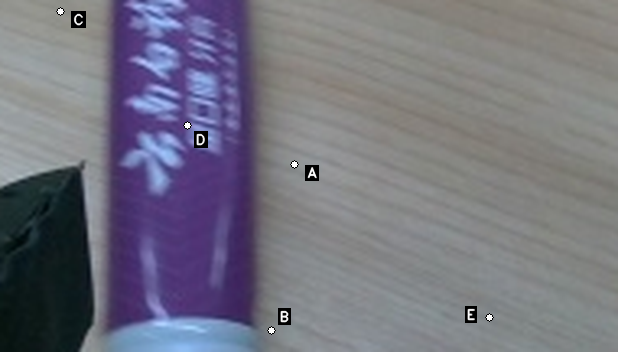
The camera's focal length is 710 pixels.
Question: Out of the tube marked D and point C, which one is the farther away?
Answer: point C

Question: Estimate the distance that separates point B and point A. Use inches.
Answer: approximately 1.6 inches

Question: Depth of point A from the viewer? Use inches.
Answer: approximately 6.7 inches

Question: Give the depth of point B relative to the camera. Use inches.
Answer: approximately 6.1 inches

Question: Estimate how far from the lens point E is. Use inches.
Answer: approximately 6.2 inches

